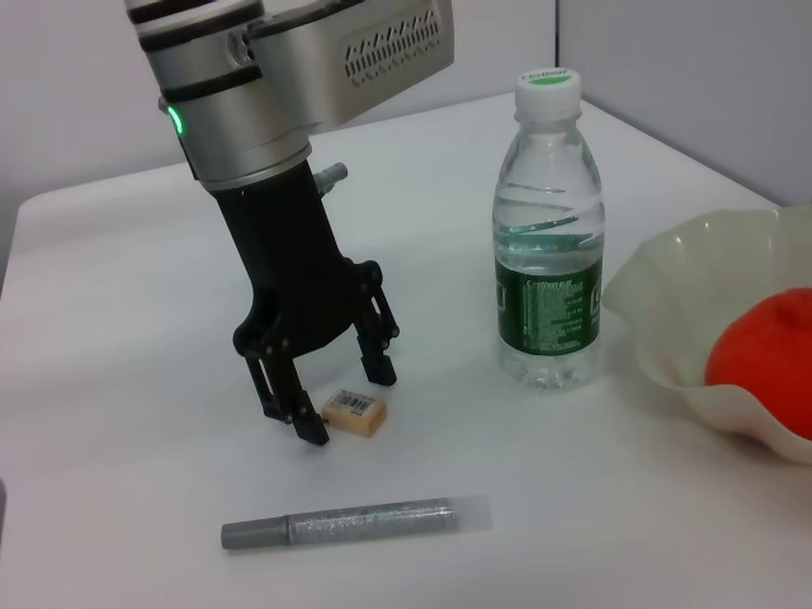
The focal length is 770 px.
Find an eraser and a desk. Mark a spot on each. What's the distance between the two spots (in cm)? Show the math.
Eraser: at (353, 411), depth ~ 43.8 cm
Desk: at (128, 382), depth ~ 50.0 cm
Offset in the image plane ~ 15.0 cm
Depth offset = 50.0 - 43.8 = 6.2 cm
Straight-line distance = sqrt(offset in the image plane**2 + depth offset**2) = sqrt(15.0**2 + 6.2**2) = 16.2 cm
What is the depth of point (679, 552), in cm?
35.3
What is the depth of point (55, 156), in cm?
79.0
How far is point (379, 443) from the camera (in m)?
0.430
